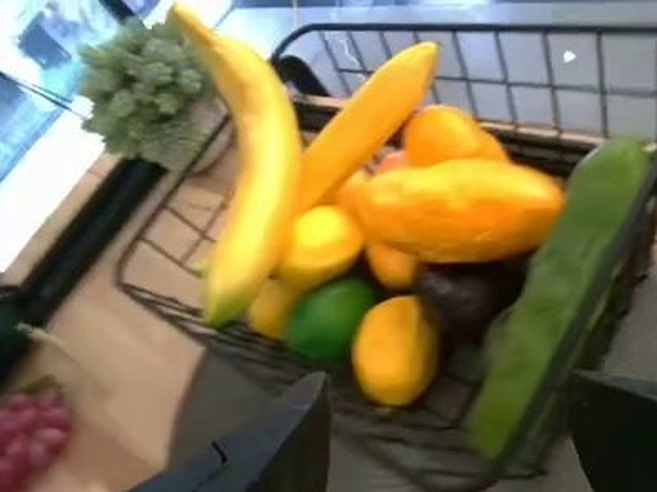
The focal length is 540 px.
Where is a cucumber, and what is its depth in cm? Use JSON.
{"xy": [604, 182], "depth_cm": 24.2}
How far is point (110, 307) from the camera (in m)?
0.54
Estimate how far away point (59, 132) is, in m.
3.16
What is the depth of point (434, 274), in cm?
31.1
